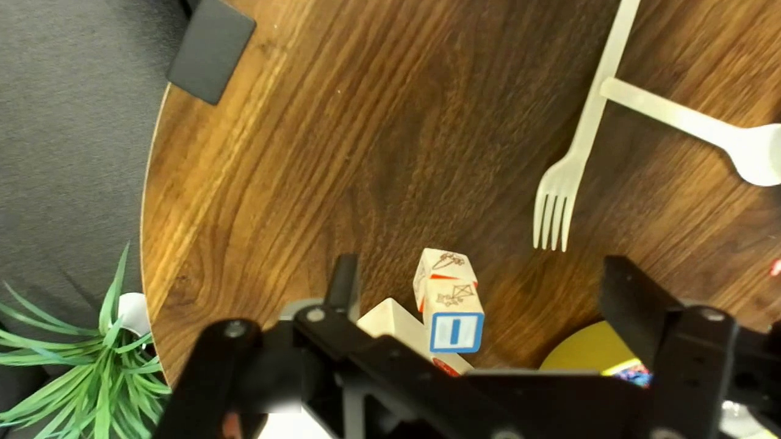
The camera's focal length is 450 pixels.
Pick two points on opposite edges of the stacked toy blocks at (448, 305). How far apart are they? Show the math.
Physical span ≈ 6.8 cm
Edge pixels: (437, 249), (459, 353)
Apparent span = sqrt((459 - 437)^2 + (353 - 249)^2) = 106 px
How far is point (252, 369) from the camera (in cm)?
9.8
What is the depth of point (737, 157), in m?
0.27
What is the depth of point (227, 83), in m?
0.23
